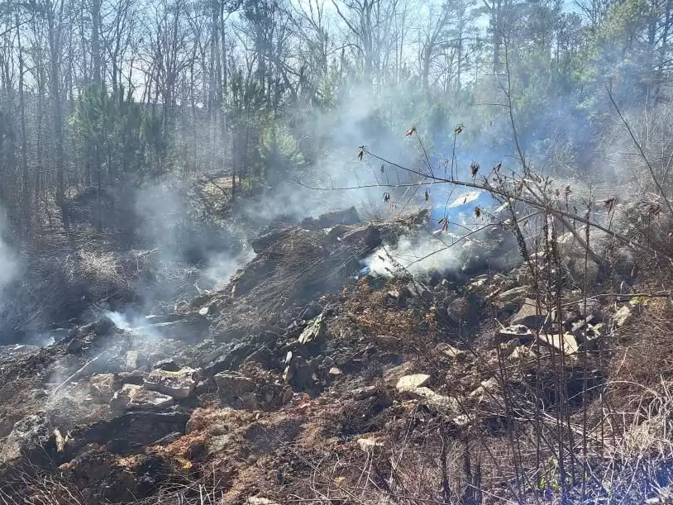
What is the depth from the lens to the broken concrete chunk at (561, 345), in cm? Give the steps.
Edge pixels: (540, 334), (576, 353)
Real size parallel to the image plane ≈ 37.8 cm
Size in the image = √((576 - 540)² + (353 - 334)²) = 41 px
Focal length ≈ 610 px
Distance = focal length × real size / size in the image = 610 × 37.8 / 41 = 562.4 cm
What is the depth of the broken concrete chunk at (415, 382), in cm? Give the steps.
Edge pixels: (395, 385), (430, 380)
Real size parallel to the image plane ≈ 33.6 cm
Size in the image = √((430 - 395)² + (385 - 380)²) = 35 px
Distance = focal length × real size / size in the image = 610 × 33.6 / 35 = 585.6 cm
